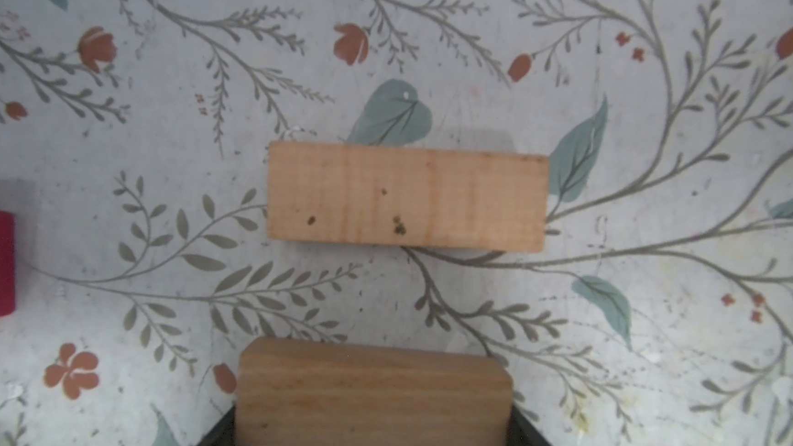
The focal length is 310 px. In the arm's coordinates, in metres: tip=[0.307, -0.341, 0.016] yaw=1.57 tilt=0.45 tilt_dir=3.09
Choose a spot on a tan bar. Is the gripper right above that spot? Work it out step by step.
Tan bar: pixel (372, 393)
Going straight down, the gripper lands at: (367, 424)
Gap right in the image ~ 0.001 m
Gap up in the image ~ 0.013 m
Image right, in the arm's axes = (cos(yaw), sin(yaw)) = (cos(1.57), sin(1.57)) = (0.001, 1.000)
Image up, in the arm's axes = (-sin(yaw), cos(yaw)) = (-1.000, 0.001)
Move = gap right * image right + gap up * image up = 0.001 * (0.001, 1.000) + 0.013 * (-1.000, 0.001) = (-0.013, 0.001) m
New position = tip + move = (0.307, -0.341) + (-0.013, 0.001) = (0.294, -0.340) m
Length of the move = sqrt((-0.013)**2 + 0.001**2) = 0.013 m
Lined up (within 0.02 m)? 0.013 < 0.02, so yes
